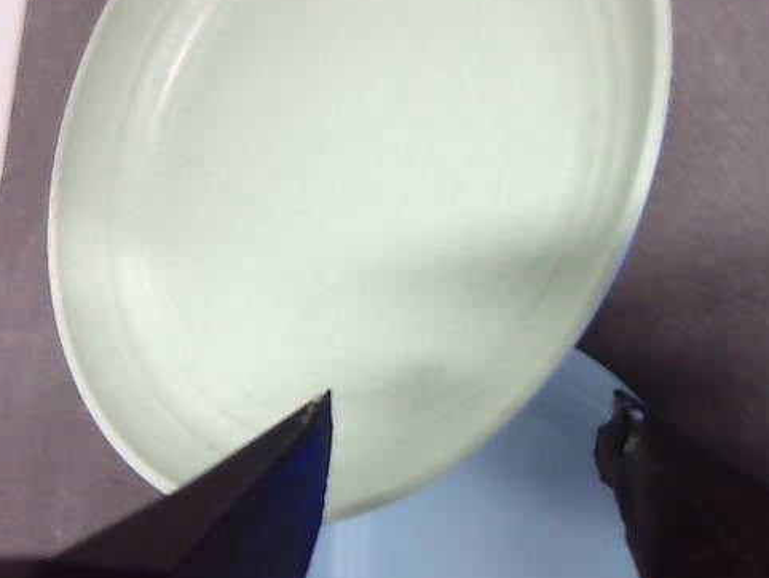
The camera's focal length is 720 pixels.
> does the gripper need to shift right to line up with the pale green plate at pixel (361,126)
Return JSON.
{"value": false}
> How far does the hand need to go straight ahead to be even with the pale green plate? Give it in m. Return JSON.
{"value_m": 0.117}
